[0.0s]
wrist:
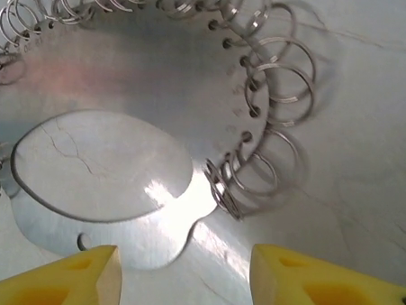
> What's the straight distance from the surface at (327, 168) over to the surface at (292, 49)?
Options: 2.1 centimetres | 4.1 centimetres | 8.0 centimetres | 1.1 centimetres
4.1 centimetres
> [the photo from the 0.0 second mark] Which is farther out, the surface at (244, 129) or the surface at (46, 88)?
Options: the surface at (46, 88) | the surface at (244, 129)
the surface at (46, 88)
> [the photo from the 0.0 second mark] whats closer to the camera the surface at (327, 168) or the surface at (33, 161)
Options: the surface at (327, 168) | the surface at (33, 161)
the surface at (327, 168)
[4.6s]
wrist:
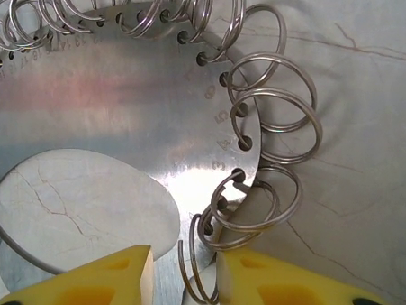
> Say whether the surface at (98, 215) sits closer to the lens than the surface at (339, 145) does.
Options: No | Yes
No
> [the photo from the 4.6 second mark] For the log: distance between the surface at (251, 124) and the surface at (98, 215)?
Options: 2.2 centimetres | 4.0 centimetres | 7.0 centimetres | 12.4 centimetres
7.0 centimetres
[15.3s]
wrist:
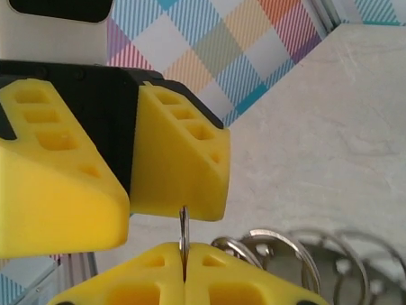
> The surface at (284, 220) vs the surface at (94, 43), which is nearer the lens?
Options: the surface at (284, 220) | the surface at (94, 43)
the surface at (94, 43)
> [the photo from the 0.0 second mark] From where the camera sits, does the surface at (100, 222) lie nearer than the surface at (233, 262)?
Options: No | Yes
No
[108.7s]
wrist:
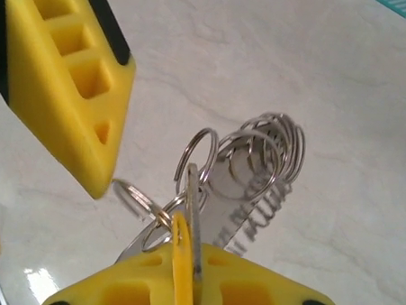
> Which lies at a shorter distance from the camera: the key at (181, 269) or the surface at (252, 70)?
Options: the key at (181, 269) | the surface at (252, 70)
the key at (181, 269)
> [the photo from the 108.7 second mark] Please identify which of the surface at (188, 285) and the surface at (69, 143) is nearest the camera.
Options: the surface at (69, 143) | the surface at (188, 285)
the surface at (188, 285)
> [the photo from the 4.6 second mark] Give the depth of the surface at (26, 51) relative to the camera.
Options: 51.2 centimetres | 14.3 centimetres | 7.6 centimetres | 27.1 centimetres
14.3 centimetres
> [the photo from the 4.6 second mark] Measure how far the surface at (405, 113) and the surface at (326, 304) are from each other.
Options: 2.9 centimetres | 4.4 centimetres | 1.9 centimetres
4.4 centimetres
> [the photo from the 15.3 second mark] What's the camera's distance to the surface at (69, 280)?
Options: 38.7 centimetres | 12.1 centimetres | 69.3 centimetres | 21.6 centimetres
69.3 centimetres
